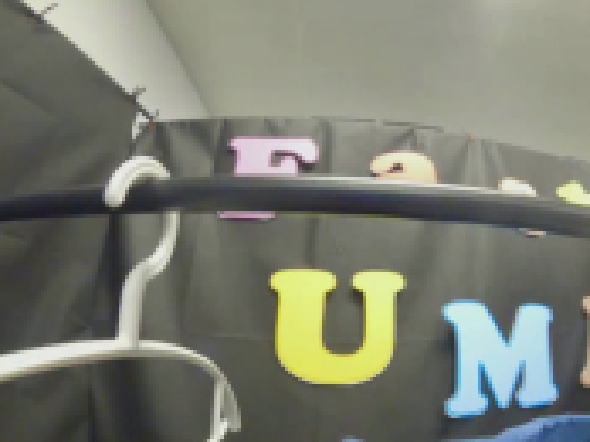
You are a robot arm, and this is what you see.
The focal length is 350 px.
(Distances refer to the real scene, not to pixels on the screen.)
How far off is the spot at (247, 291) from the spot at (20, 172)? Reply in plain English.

The Euclidean distance from the spot at (20, 172) to the spot at (247, 291) measures 705 mm.

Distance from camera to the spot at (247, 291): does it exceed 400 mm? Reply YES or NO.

YES.

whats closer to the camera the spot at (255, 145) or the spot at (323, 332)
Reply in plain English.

In this photo, of the spot at (255, 145) and the spot at (323, 332), the one closer to the camera is the spot at (323, 332).

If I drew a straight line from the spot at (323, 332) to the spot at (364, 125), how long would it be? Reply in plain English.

The estimated distance from the spot at (364, 125) to the spot at (323, 332) is 797 mm.

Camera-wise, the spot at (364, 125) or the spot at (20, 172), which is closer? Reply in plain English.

Looking at the spot at (364, 125) and the spot at (20, 172), the camera sits closer to the spot at (20, 172).

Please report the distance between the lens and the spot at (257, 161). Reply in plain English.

Measured from the camera, the spot at (257, 161) is 1051 mm away.

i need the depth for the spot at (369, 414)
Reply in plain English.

The camera depth at the spot at (369, 414) is 615 mm.

